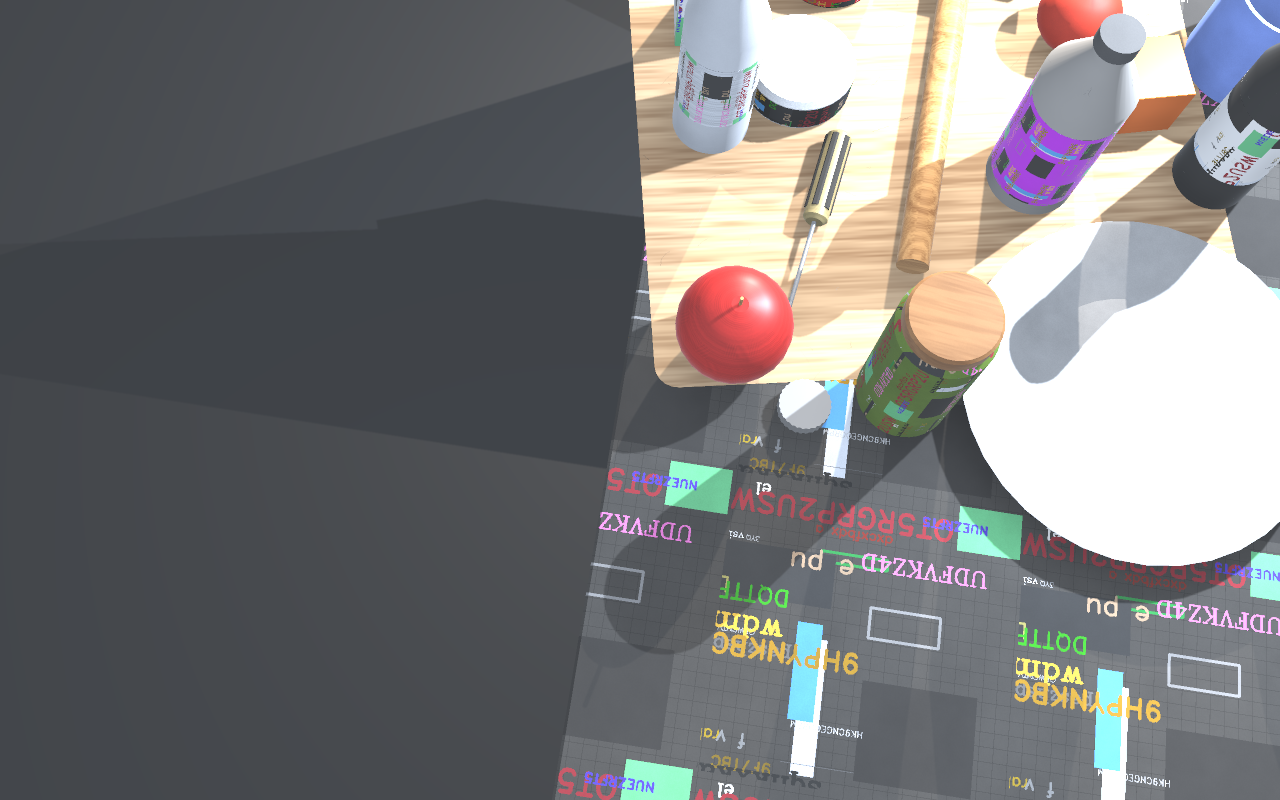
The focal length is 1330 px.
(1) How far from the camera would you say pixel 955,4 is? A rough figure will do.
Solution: 1.05 metres
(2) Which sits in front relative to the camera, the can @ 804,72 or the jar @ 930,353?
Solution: the jar
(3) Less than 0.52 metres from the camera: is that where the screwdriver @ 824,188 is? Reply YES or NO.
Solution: NO
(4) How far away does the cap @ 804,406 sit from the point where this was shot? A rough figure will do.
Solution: 0.96 metres
